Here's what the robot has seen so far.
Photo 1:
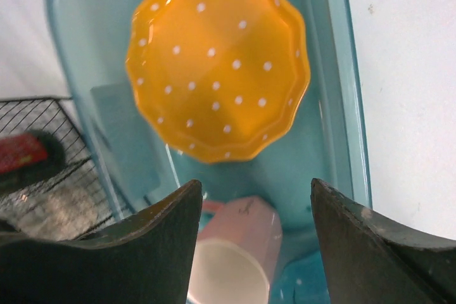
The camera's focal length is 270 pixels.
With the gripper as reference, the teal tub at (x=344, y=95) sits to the right.
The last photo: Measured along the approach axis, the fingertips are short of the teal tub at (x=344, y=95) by 13.7 cm.
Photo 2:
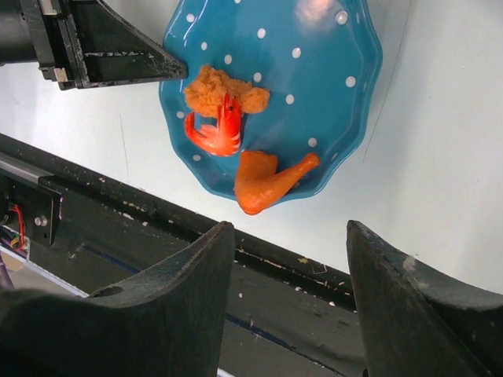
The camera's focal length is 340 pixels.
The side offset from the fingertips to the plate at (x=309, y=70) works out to 1.4 cm right.
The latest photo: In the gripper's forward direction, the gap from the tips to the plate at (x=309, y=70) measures 15.5 cm.
